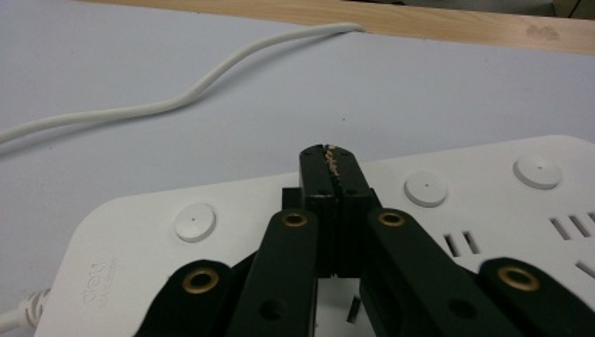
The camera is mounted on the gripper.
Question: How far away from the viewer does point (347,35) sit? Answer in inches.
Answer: 9.6 inches

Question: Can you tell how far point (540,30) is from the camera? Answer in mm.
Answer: 265 millimetres

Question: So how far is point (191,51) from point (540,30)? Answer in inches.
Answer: 11.9 inches

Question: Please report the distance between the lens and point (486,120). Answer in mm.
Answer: 176 millimetres

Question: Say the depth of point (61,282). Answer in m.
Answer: 0.099 metres

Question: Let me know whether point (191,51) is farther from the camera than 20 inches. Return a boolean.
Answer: False

